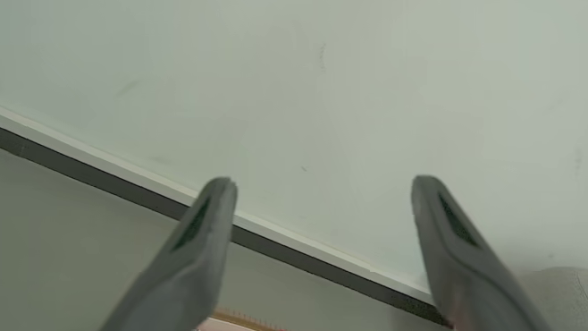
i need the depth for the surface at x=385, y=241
Looking through the camera, the surface at x=385, y=241 is about 77.2cm away.
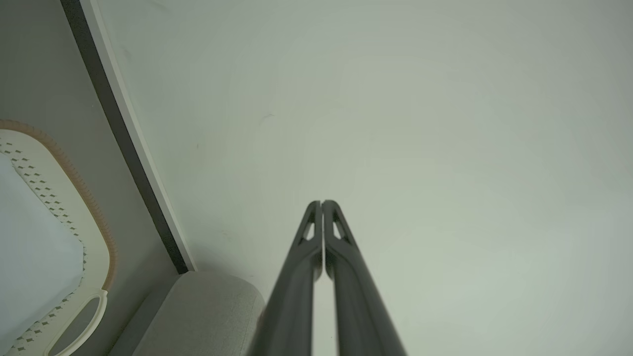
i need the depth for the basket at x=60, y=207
Looking through the camera, the basket at x=60, y=207 is about 35.4cm away.
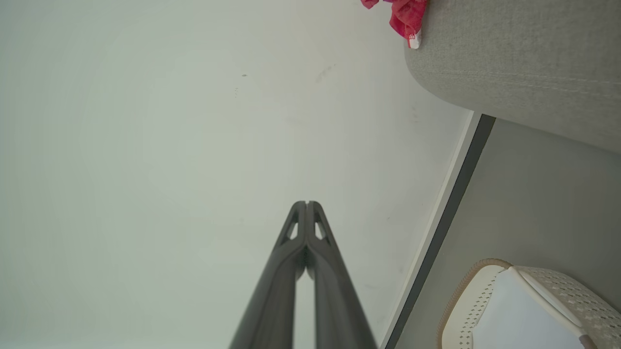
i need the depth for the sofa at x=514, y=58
Looking through the camera, the sofa at x=514, y=58 is about 17.6cm away.
